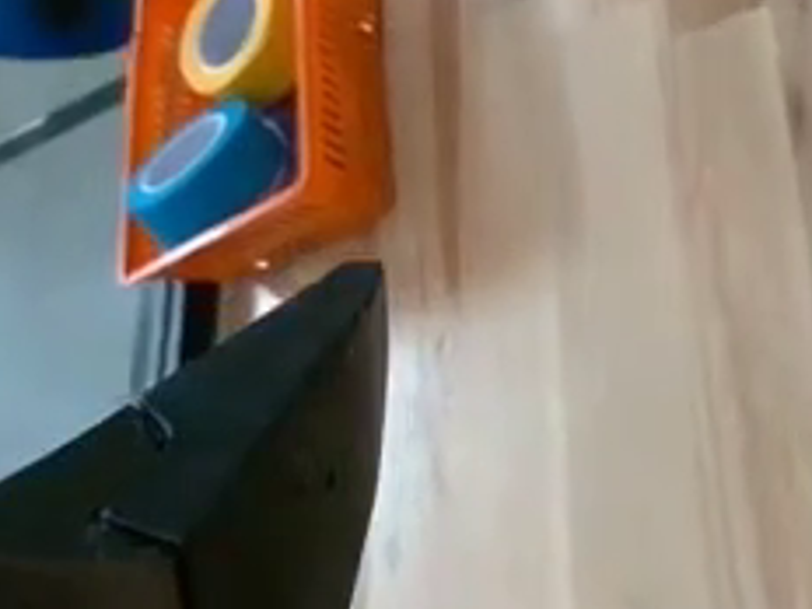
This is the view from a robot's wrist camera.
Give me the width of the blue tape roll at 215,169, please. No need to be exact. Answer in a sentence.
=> To fit around the blue tape roll at 215,169, the fingers should spread 64 mm.
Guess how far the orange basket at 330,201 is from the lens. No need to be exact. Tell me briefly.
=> The orange basket at 330,201 sits 425 mm from the camera.
